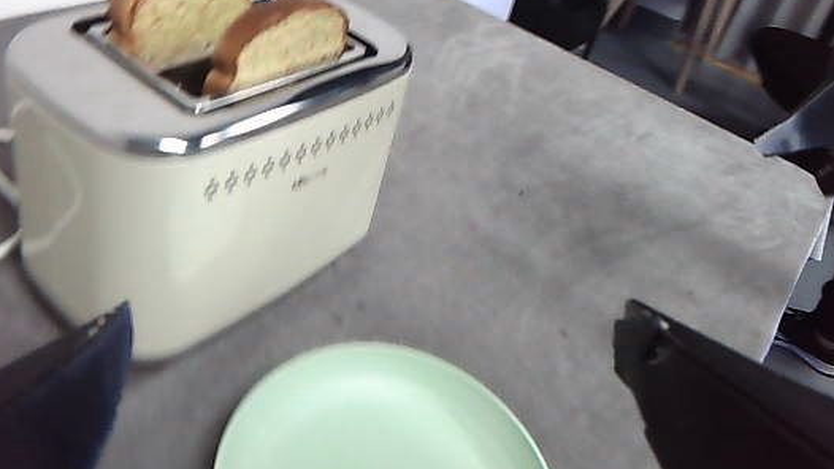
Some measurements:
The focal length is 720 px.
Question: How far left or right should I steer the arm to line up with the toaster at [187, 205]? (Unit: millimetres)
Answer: 102 millimetres left

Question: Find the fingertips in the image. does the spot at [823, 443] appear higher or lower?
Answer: Lower

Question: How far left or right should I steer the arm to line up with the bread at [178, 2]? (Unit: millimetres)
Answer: 123 millimetres left

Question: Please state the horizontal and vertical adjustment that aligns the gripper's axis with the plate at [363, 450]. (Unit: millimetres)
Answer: 8 millimetres left, then 239 millimetres down

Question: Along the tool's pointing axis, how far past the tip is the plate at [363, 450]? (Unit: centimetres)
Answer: Approx. 24.3 centimetres

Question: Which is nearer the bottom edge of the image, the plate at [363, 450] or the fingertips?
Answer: The plate at [363, 450]

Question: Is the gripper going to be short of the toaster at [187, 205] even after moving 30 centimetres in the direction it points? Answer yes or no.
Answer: No

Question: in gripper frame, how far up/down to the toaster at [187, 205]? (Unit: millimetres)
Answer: 76 millimetres down

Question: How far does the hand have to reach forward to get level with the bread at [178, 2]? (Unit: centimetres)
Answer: Approx. 34.0 centimetres

